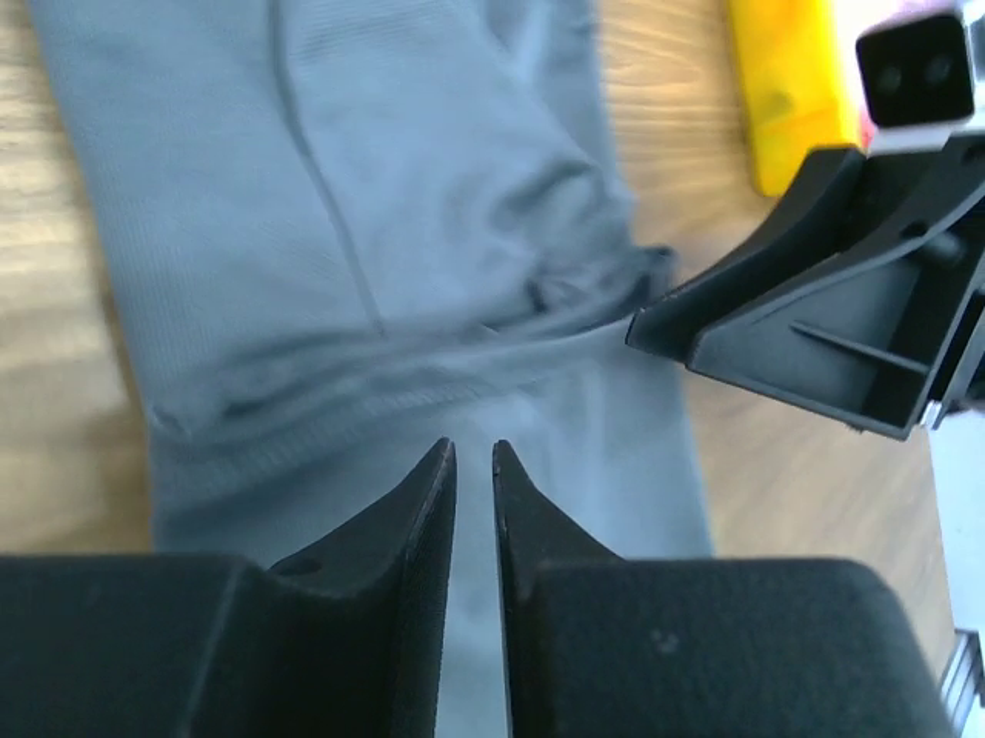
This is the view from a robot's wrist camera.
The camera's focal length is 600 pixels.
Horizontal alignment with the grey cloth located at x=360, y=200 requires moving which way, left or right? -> Left.
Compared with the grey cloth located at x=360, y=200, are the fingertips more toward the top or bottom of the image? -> Bottom.
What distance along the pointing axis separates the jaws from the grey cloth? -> 85 millimetres.
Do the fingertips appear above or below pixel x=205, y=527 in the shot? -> Above.
